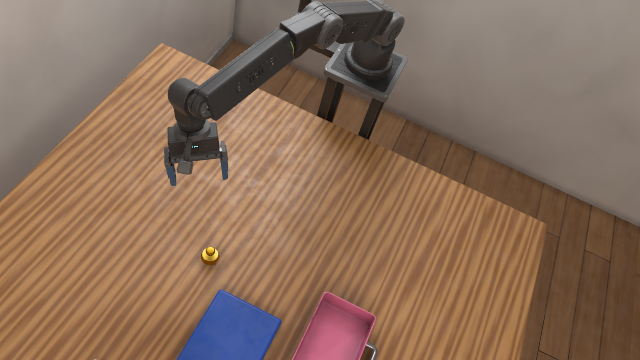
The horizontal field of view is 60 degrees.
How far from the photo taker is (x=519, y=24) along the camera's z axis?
6.979 ft

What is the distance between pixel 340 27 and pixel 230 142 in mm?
504

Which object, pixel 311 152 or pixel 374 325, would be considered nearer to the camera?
pixel 374 325

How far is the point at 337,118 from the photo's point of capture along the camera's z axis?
2633mm

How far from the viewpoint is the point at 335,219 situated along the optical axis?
4.690ft

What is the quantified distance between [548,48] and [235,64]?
1566 millimetres

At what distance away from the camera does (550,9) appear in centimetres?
203.6

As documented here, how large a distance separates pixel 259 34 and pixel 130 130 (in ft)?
4.56

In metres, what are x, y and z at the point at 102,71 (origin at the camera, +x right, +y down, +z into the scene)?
(-0.715, -0.357, 1.825)

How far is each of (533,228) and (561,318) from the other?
0.92 m

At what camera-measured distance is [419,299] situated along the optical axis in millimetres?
1346

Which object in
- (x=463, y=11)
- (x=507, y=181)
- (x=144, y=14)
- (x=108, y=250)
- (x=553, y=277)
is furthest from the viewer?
(x=507, y=181)

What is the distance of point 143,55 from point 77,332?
3.871ft

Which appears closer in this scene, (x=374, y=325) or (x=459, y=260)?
(x=374, y=325)

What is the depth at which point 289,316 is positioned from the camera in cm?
125.9

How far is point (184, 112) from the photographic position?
1012 millimetres

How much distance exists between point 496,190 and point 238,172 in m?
1.52

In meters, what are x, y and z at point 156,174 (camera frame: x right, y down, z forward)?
(-0.413, -0.014, 1.404)

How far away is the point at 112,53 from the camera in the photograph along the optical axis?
1832mm

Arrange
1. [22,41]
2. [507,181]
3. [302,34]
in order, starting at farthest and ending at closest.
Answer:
[507,181]
[22,41]
[302,34]

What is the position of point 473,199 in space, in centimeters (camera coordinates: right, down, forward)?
(43.0, 5.5, 155.4)

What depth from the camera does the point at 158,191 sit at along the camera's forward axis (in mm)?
1377

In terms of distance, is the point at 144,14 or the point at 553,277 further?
the point at 553,277
